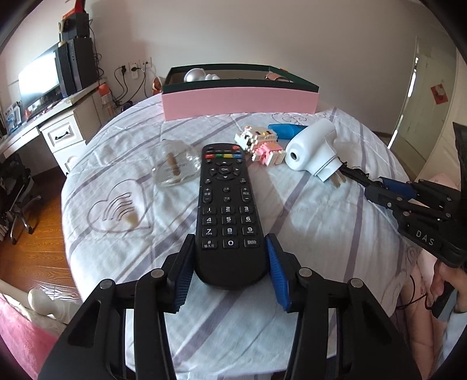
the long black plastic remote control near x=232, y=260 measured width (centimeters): 4.1
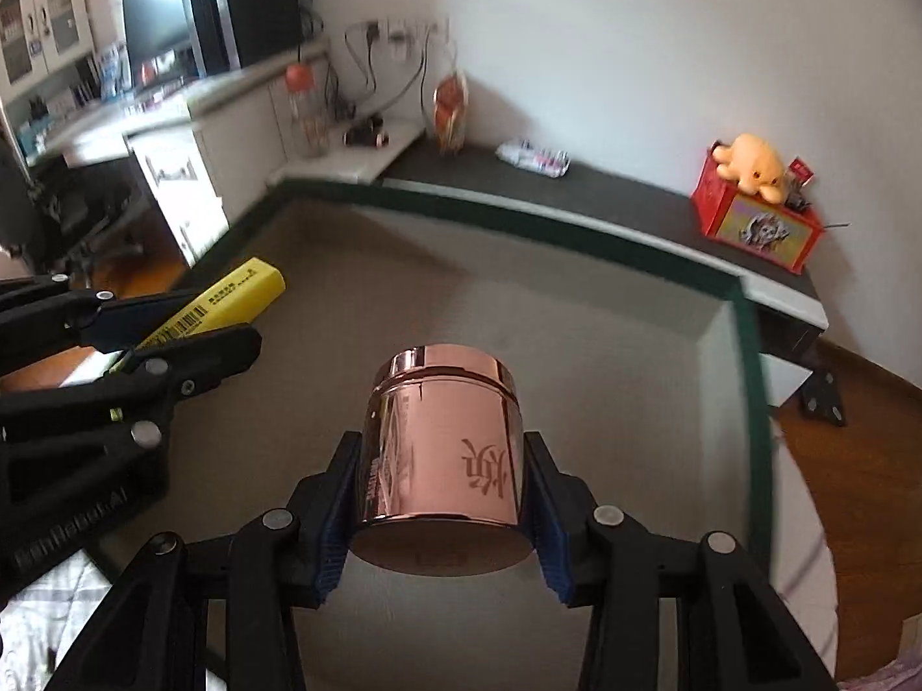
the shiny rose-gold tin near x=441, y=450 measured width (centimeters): 4.0
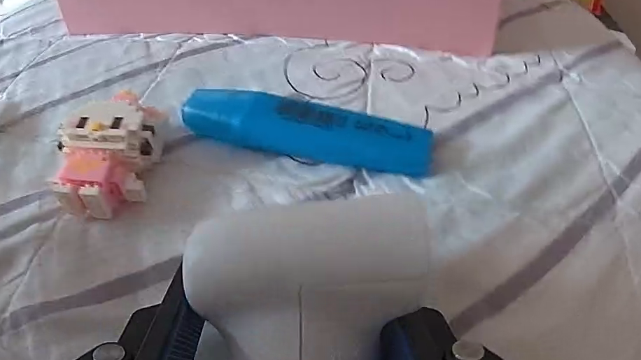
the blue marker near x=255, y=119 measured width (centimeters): 2.3
